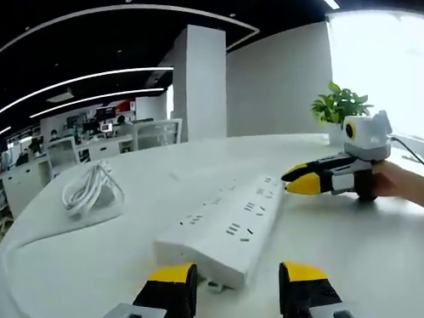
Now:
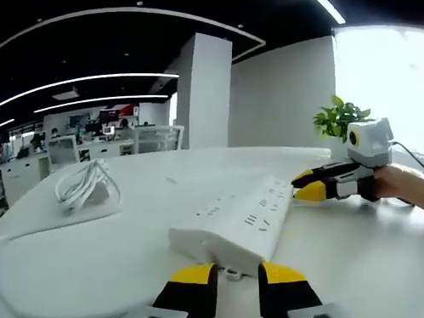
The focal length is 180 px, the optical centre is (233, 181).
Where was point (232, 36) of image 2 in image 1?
[225, 26]
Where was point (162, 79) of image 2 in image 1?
[157, 72]
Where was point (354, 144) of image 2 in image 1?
[351, 137]
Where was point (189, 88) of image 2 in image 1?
[185, 80]
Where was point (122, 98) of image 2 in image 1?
[118, 94]
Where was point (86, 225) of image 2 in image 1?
[95, 230]
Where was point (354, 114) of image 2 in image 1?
[352, 100]
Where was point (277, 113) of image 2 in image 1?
[274, 100]
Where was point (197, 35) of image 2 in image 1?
[189, 27]
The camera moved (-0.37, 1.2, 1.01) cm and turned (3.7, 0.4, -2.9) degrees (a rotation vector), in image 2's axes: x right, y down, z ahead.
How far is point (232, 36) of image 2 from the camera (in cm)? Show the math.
Match in image 1: (225, 26)
Lens distortion: too large to triangulate
Depth by eye ≈ 245.3 cm
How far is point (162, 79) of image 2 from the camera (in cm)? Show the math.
Match in image 1: (157, 72)
Lens distortion: too large to triangulate
Depth by eye ≈ 428.2 cm
